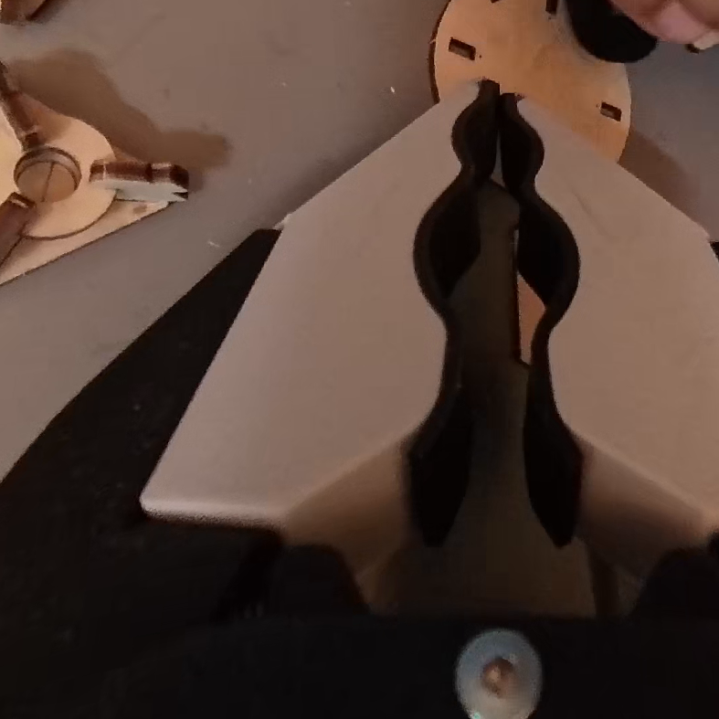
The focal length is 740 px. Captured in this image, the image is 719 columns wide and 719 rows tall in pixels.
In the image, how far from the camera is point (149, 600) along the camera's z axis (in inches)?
2.72

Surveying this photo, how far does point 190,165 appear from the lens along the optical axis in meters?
0.125

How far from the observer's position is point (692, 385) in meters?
0.074

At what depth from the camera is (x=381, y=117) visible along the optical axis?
137mm

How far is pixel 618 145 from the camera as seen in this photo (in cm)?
15.8

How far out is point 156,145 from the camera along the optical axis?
0.123 meters
